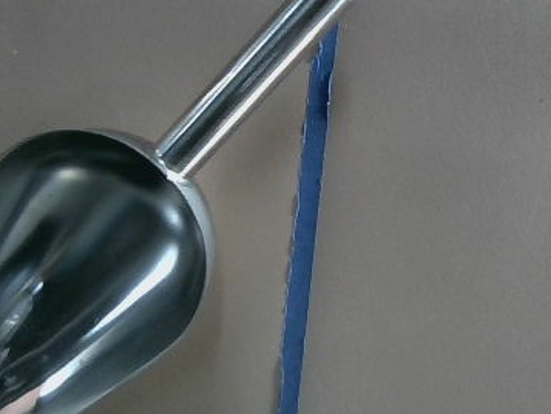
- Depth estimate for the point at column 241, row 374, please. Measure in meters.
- 0.323m
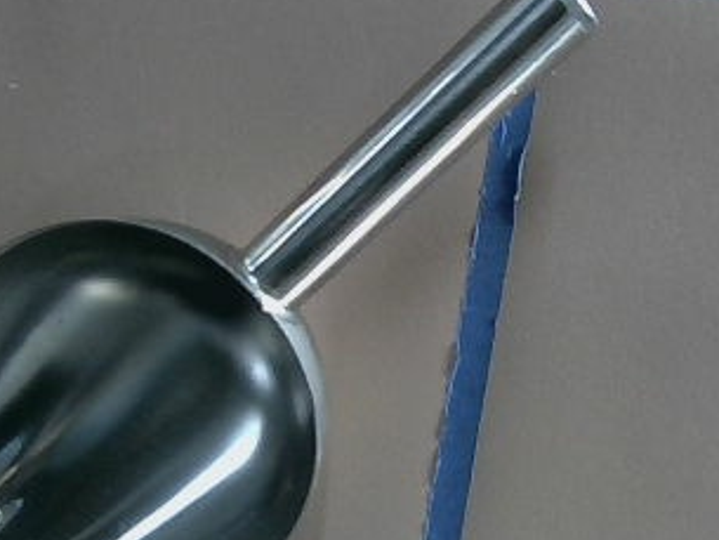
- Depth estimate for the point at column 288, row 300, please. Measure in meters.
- 0.252m
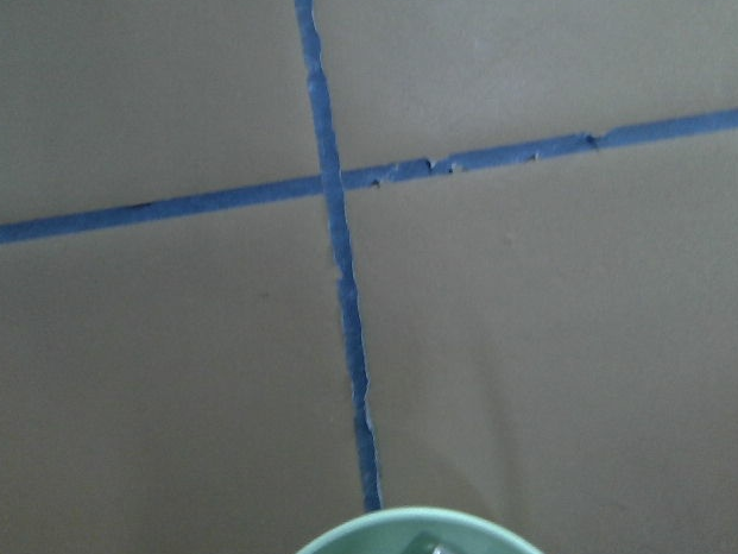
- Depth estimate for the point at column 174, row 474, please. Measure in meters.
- 0.252m
